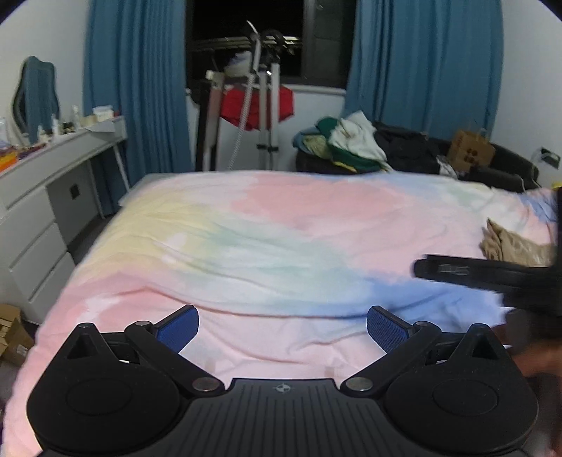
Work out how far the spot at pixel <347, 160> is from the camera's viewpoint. 126.3 cm.
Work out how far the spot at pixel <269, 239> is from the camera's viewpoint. 42.8 cm.
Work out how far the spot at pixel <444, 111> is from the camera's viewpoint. 150.4 cm.
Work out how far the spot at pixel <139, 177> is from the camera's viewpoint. 174.2 cm.
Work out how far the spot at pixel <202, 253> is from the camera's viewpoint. 38.6 cm.
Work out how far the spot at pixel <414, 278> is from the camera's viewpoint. 36.7 cm.
